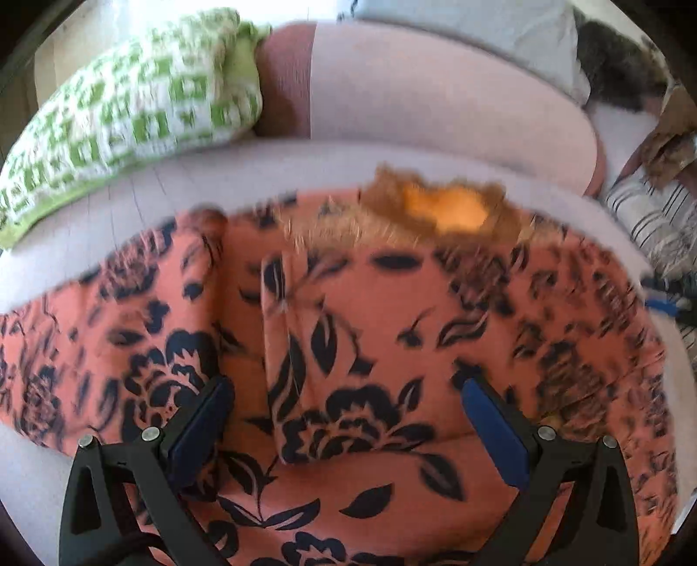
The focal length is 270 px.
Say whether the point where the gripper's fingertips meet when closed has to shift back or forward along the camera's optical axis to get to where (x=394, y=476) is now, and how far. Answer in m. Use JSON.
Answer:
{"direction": "back", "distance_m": 0.032}

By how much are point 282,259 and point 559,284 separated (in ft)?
0.745

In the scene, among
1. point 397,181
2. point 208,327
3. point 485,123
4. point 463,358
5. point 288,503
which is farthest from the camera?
point 485,123

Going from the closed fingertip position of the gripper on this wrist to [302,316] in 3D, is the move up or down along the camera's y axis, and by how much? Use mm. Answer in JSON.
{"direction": "up", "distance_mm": 25}

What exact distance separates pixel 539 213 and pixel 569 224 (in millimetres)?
111

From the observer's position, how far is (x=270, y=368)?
0.407 ft

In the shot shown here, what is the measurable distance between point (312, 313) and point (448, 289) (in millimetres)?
85

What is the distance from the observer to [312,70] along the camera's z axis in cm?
27.0

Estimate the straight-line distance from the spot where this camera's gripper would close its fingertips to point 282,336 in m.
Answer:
0.037

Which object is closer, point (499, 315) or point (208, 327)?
point (208, 327)

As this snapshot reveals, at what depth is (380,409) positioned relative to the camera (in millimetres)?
119

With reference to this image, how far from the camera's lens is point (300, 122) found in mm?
318

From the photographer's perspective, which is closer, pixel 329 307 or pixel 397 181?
pixel 329 307

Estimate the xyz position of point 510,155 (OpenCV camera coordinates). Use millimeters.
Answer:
(282, -250, 352)

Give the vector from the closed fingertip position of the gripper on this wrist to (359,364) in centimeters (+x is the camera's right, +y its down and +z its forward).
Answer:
(0.6, -0.2, 0.0)

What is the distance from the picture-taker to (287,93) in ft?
0.946

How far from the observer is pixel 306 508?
0.085m

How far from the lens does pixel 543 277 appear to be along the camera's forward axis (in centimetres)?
18.1

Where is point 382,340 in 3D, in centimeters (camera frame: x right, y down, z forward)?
(1.8, 2.2, 13.9)

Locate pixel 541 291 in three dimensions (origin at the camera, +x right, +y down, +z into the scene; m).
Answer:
(0.153, -0.006, 0.172)

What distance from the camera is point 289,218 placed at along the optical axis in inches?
7.33

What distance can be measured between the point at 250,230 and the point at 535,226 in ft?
0.879

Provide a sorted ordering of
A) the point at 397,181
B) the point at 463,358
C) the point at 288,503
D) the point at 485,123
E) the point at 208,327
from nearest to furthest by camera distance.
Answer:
1. the point at 288,503
2. the point at 208,327
3. the point at 463,358
4. the point at 397,181
5. the point at 485,123

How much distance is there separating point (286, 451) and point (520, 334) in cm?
15.5

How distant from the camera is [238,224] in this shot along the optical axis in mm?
181

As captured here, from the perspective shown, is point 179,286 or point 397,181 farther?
point 397,181

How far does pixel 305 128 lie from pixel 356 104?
0.081 m
